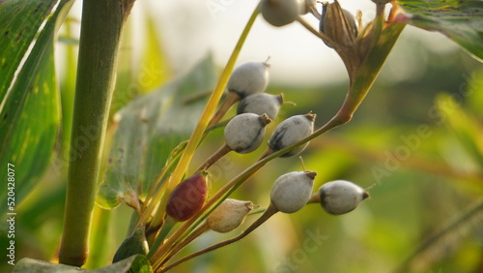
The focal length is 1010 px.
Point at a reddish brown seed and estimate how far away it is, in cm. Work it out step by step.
Position in the image: (187, 197)
Edge pixels: (173, 217), (206, 172)
Size in pixels = sqrt((206 - 173)^2 + (217 - 172)^2) = 56 px
Actual size: about 1.1 cm
Distance from the camera = focal length * actual size / size in pixels = 1010 * 1.1 / 56 = 19.8 cm
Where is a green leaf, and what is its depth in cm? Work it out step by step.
Position in the image: (153, 134)
Edge pixels: (100, 205), (211, 58)
Size in pixels = sqrt((211 - 100)^2 + (205 - 58)^2) = 184 px
Actual size: about 4.8 cm
Distance from the camera = focal length * actual size / size in pixels = 1010 * 4.8 / 184 = 26.3 cm
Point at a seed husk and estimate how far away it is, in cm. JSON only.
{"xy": [229, 215], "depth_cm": 20.0}
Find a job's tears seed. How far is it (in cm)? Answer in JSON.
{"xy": [341, 197], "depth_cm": 20.5}
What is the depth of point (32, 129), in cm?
24.3
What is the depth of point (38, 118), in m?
0.24
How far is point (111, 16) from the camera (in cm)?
19.4
